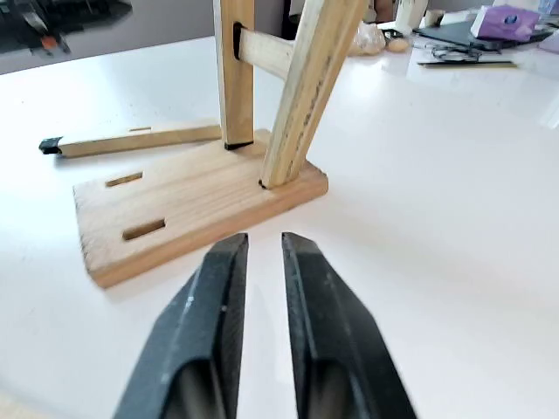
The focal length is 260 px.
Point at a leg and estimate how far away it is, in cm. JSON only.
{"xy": [230, 12], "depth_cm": 24.1}
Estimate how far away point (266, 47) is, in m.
0.220
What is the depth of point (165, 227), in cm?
22.3
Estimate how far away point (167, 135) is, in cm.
35.2
